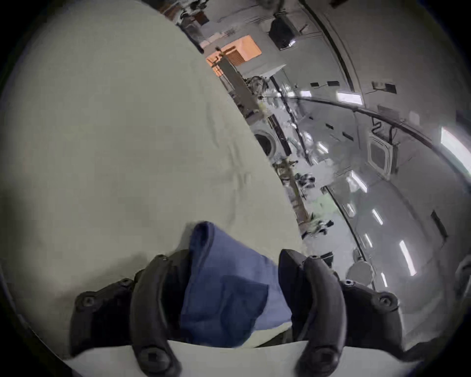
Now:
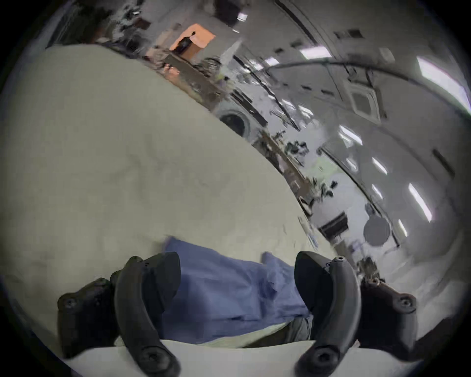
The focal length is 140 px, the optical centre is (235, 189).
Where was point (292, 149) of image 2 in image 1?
[300, 180]
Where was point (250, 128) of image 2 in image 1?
[274, 152]
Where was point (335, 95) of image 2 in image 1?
[355, 141]
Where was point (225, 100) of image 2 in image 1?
[262, 120]
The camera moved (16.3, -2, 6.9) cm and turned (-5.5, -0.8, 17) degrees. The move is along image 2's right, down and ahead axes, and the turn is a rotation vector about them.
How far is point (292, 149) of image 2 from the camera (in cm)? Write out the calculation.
Same point in image 1: (300, 180)
Lens distortion: too large to triangulate
Estimated depth ≈ 440.7 cm
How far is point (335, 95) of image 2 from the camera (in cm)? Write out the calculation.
Same point in image 1: (355, 141)
Lens distortion: too large to triangulate
Estimated depth ≈ 490.3 cm
